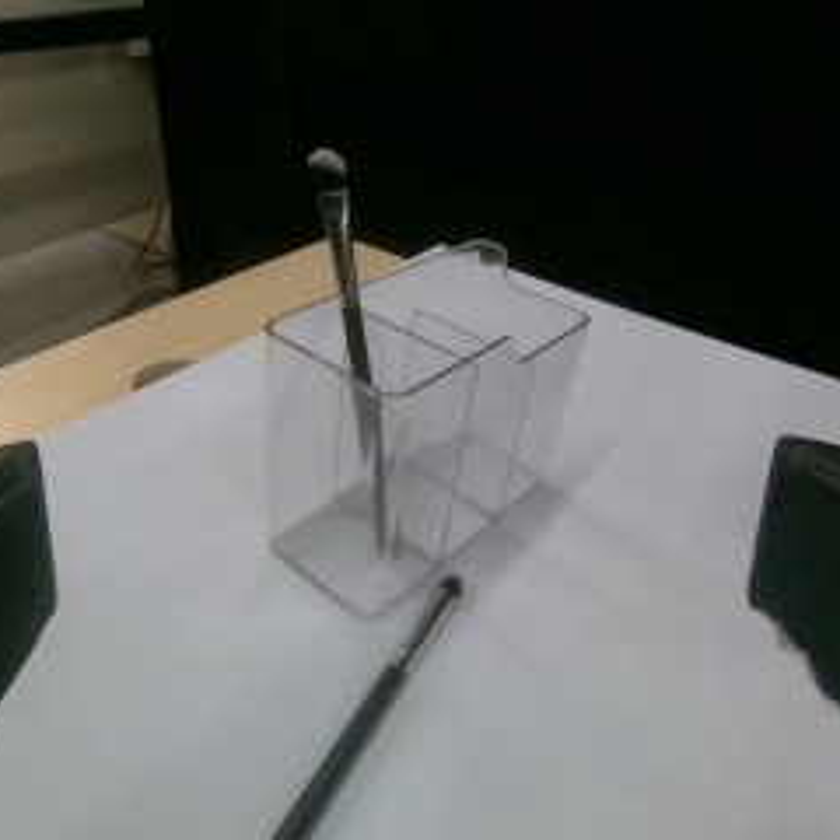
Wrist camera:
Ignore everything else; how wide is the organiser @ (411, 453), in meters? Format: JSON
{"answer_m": 0.146}
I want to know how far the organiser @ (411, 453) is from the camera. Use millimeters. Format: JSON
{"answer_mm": 243}
